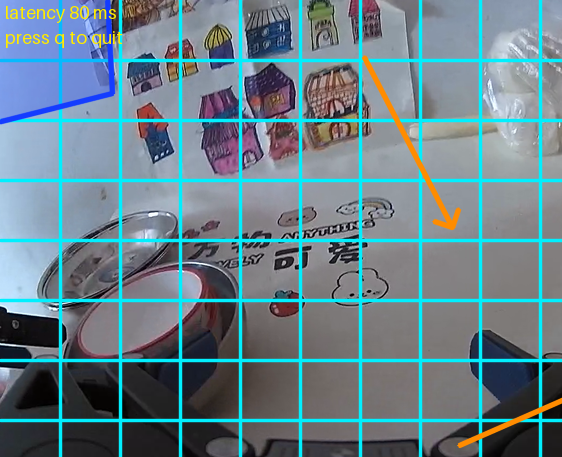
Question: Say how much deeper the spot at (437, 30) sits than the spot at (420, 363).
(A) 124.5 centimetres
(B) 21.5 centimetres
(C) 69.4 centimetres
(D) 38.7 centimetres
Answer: (B)

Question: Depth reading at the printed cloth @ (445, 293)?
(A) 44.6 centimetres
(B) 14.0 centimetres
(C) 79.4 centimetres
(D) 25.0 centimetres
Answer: (D)

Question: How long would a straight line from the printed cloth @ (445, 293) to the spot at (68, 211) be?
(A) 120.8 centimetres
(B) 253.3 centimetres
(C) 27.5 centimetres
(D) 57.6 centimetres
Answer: (D)

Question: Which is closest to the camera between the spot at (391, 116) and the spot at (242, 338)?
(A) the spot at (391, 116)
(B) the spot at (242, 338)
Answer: (B)

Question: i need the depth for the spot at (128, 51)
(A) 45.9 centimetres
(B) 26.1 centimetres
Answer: (A)

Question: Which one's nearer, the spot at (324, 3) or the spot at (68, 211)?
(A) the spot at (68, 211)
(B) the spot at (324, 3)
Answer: (B)

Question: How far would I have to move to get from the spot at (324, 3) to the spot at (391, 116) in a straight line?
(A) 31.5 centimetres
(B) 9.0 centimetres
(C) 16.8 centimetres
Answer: (C)

